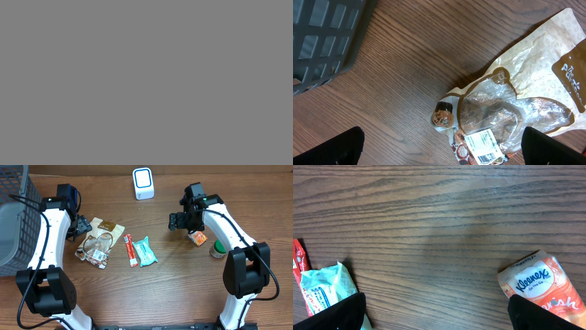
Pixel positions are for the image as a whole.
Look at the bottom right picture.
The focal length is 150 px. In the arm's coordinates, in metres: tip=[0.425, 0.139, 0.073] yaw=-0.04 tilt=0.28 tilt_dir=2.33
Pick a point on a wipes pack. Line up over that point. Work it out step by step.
Wipes pack: pixel (325, 289)
Spot straight below the gripper: (452, 261)
Gap right in the picture: about -0.158 m
Gap up in the picture: about -0.041 m
Picture right, in the arm's axes = (cos(yaw), sin(yaw)) = (cos(-0.04), sin(-0.04)) = (0.999, -0.040)
Picture up, in the arm's axes = (-sin(yaw), cos(yaw)) = (0.040, 0.999)
Move = gap right * picture right + gap up * picture up = -0.158 * (0.999, -0.040) + (-0.041) * (0.040, 0.999) = (-0.159, -0.035) m
New position = tip + move = (0.425, 0.139) + (-0.159, -0.035) = (0.266, 0.104) m
Length of the move = sqrt((-0.159)^2 + (-0.035)^2) = 0.163 m
Lined up before moving (within 0.02 m)? 0.163 >= 0.02, so no
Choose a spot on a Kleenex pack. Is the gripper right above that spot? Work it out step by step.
Kleenex pack: pixel (542, 284)
Spot straight below the gripper: (452, 261)
Gap right in the picture: about 0.081 m
Gap up in the picture: about -0.005 m
Picture right, in the arm's axes = (cos(yaw), sin(yaw)) = (cos(-0.04), sin(-0.04)) = (0.999, -0.040)
Picture up, in the arm's axes = (-sin(yaw), cos(yaw)) = (0.040, 0.999)
Move = gap right * picture right + gap up * picture up = 0.081 * (0.999, -0.040) + (-0.005) * (0.040, 0.999) = (0.081, -0.008) m
New position = tip + move = (0.425, 0.139) + (0.081, -0.008) = (0.506, 0.131) m
Length of the move = sqrt(0.081^2 + (-0.008)^2) = 0.081 m
Lined up (within 0.02 m)? 0.081 >= 0.02, so no
